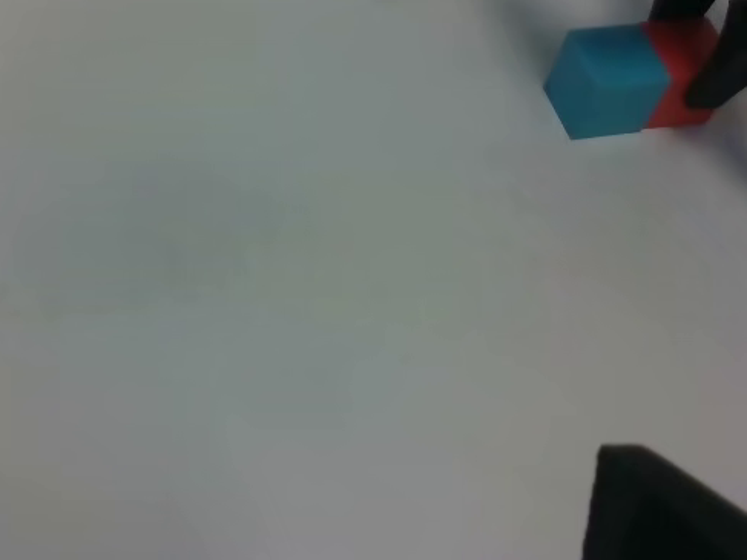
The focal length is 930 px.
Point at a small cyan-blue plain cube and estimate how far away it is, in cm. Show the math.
Pixel: (609, 82)
Edges: (545, 87), (667, 74)
Span in the image = √((667 − 545)² + (87 − 74)²) = 123 px
Physical span ≈ 5.8 cm
Distance = focal length × physical span ÷ span in the image = 930 × 5.8 ÷ 123 = 43.9 cm
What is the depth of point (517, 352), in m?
0.39
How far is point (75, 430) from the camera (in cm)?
35.1
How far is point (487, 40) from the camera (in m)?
0.50
